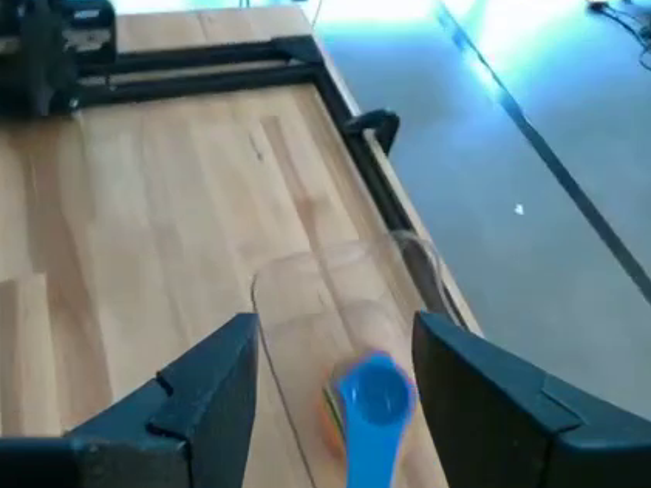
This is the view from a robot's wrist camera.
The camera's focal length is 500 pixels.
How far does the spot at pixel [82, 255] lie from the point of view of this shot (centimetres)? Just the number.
48.7
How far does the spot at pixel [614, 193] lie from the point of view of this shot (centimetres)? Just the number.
215.0
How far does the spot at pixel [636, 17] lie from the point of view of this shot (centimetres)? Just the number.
289.1
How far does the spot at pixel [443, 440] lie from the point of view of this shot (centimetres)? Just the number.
9.1
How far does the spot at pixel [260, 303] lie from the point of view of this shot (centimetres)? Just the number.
50.0
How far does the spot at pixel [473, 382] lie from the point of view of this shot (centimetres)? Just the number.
8.0
